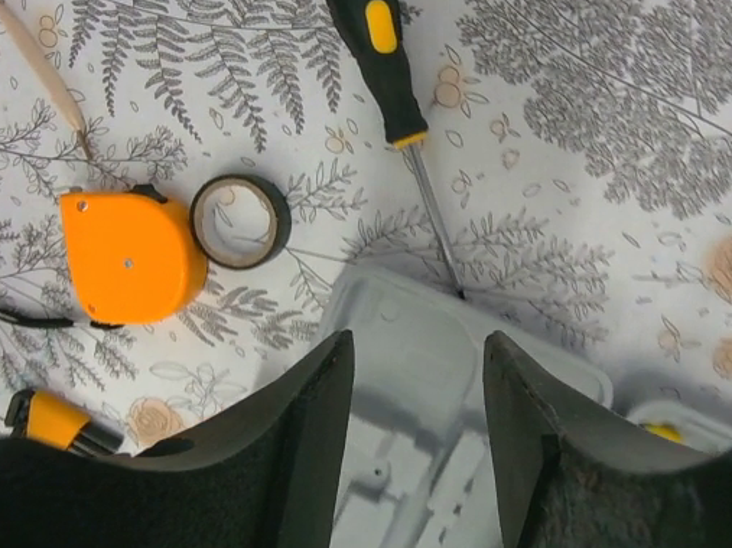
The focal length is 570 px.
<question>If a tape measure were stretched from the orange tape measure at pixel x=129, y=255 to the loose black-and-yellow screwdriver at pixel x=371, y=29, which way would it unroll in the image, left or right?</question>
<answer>Right</answer>
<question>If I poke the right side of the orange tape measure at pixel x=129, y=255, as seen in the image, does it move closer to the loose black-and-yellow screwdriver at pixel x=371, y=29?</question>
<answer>No</answer>
